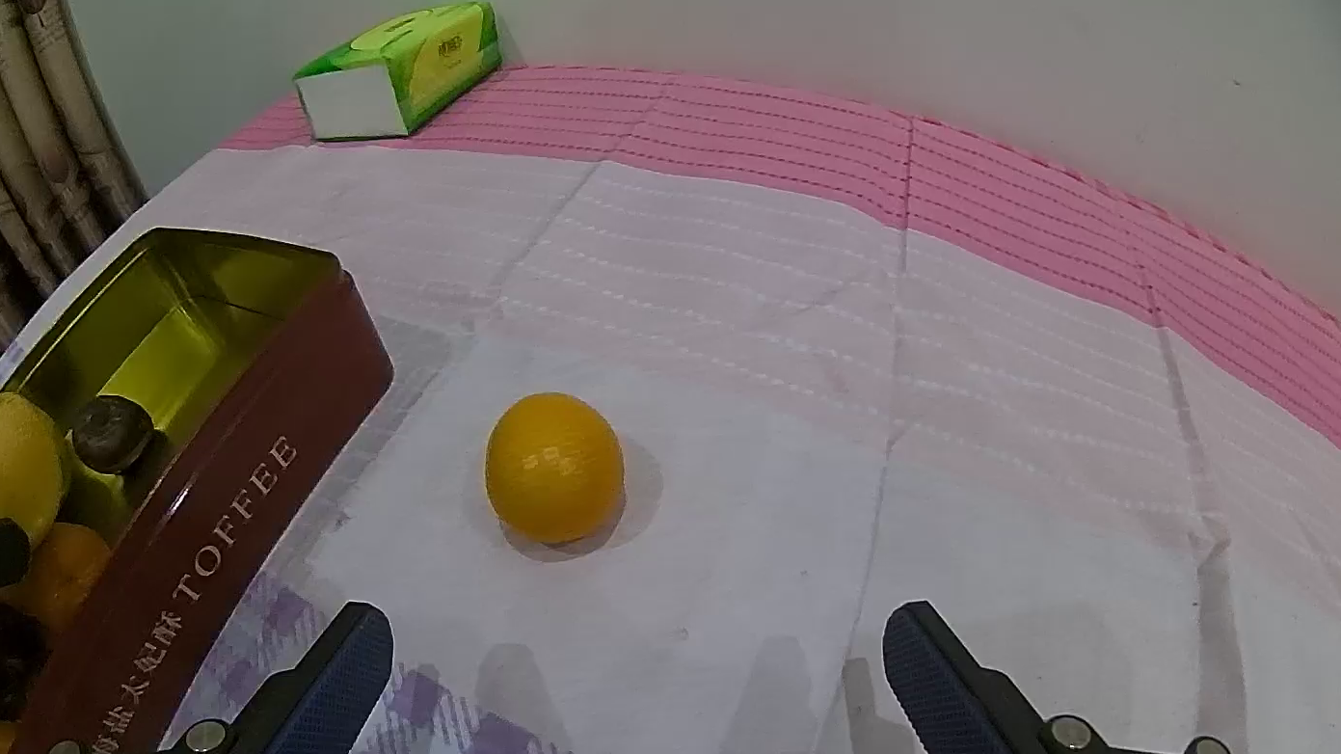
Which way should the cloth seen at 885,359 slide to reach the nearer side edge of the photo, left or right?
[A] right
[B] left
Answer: [A] right
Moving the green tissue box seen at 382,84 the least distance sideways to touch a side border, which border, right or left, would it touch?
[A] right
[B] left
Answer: [B] left
